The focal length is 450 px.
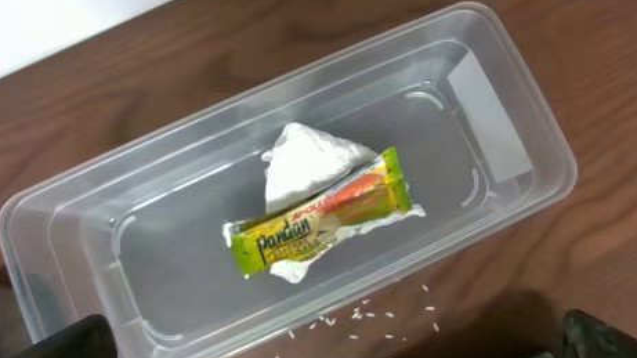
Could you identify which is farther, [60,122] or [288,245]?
[60,122]

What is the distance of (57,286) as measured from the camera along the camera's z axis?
289 mm

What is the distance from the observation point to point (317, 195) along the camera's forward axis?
1.027 ft

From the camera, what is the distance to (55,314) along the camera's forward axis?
0.272 m

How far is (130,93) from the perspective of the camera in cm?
37.3

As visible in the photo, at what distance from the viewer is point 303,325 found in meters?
0.343

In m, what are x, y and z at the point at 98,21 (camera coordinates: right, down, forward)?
(-0.178, -0.128, 0.368)

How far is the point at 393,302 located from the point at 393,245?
0.044 meters

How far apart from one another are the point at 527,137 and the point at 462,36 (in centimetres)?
8.6

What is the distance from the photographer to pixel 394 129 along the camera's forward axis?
14.38 inches

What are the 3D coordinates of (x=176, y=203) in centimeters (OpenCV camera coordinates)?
(-11.2, 2.0, 35.4)

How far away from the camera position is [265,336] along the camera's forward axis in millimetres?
340

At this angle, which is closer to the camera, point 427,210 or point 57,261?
point 57,261

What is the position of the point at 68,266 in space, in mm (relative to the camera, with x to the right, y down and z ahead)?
(-176, 61, 315)

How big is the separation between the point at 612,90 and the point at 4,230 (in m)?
0.453

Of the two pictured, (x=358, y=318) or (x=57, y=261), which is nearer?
(x=57, y=261)

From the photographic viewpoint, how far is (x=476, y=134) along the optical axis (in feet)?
1.172

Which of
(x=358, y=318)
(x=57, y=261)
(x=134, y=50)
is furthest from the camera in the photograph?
(x=134, y=50)

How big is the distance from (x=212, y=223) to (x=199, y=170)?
42 mm

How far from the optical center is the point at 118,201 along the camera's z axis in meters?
0.344

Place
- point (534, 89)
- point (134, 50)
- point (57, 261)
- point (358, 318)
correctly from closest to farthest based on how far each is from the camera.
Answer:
1. point (534, 89)
2. point (57, 261)
3. point (358, 318)
4. point (134, 50)

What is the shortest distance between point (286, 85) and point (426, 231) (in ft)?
0.511

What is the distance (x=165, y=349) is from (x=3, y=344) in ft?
0.410
